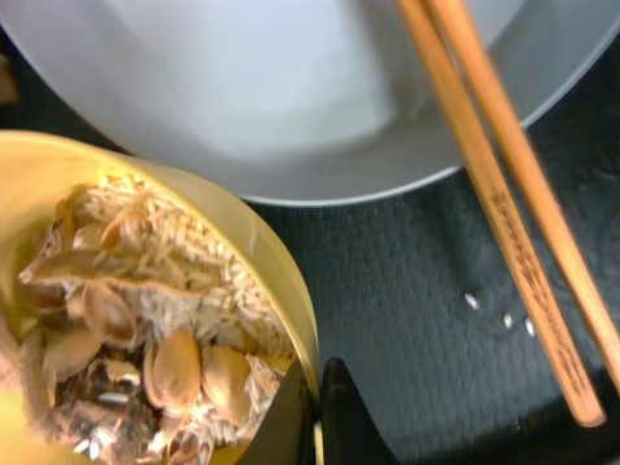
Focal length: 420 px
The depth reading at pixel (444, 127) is 0.124 m.
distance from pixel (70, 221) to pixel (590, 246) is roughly 0.168 m
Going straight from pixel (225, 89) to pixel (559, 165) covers 0.111 m.
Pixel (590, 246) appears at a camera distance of 0.140 m.
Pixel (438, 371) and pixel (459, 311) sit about 0.026 m from each other.
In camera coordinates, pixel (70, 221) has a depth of 0.125 m.
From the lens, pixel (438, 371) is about 0.159 m away.
